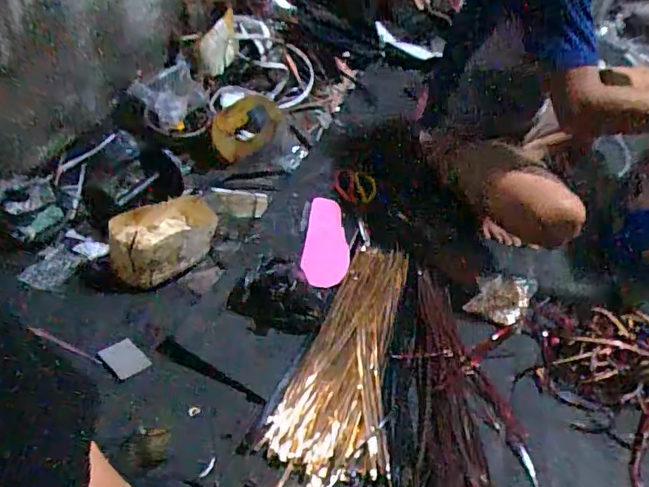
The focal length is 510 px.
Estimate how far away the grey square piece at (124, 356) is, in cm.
86.8
